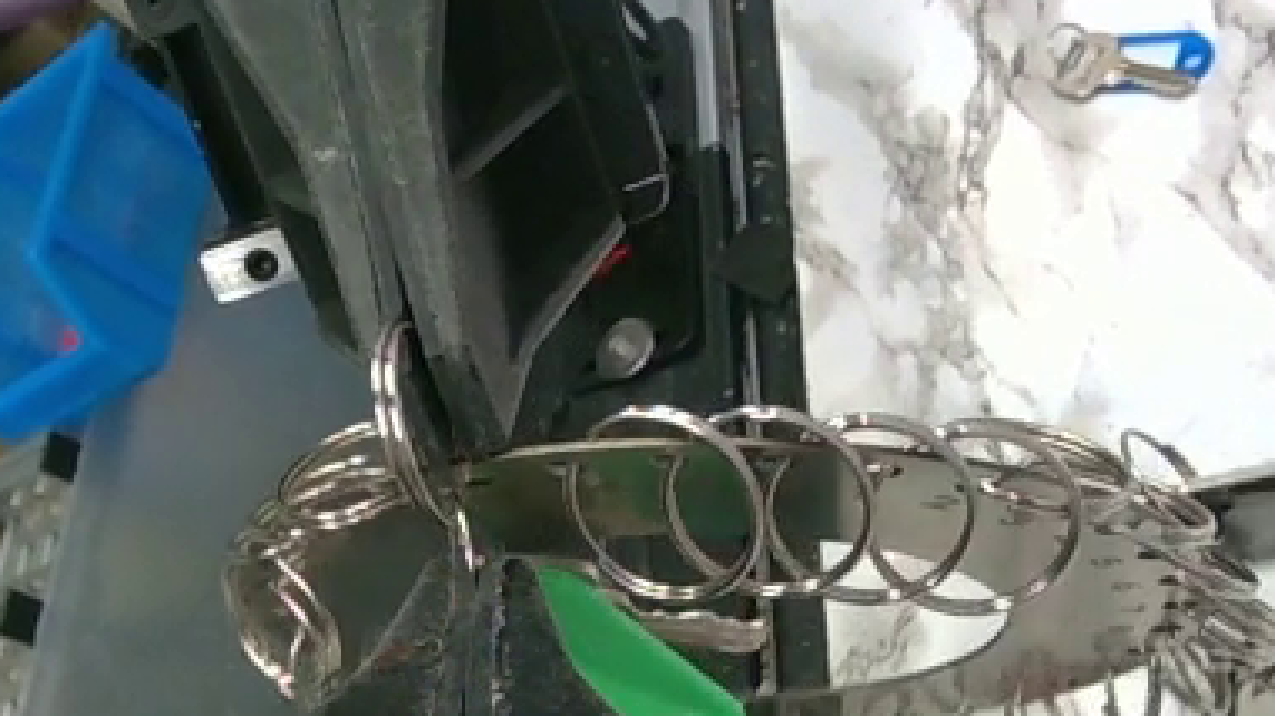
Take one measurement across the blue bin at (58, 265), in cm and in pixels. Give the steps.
Real size ≈ 26.0 cm
Edges: (4, 436), (130, 72)
Size in pixels = √((130 - 4)² + (436 - 72)²) = 385 px
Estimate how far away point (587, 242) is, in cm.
19.6
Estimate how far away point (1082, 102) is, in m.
0.47
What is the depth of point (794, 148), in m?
0.56
